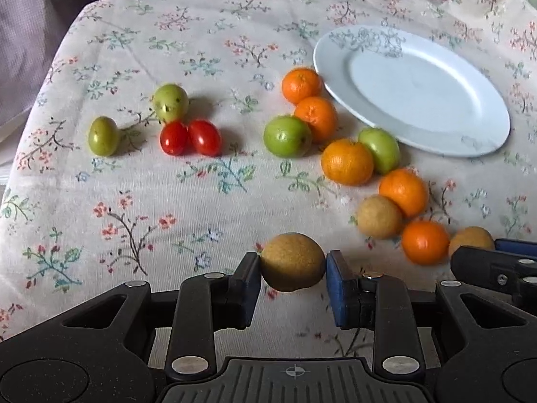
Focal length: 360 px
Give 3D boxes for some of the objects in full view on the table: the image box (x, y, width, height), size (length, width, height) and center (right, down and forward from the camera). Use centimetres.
orange citrus fruit: [378, 169, 51, 49]; [3.2, 2.1, 2.6]; [8.5, -0.1, 21.9] cm
green round fruit: [88, 116, 33, 41]; [2.1, 2.1, 2.1]; [-11.5, -4.0, 23.1] cm
orange citrus fruit: [321, 139, 53, 47]; [3.4, 2.3, 2.5]; [5.1, -2.2, 23.1] cm
green round fruit: [263, 115, 49, 43]; [3.1, 2.0, 2.5]; [1.2, -4.1, 24.1] cm

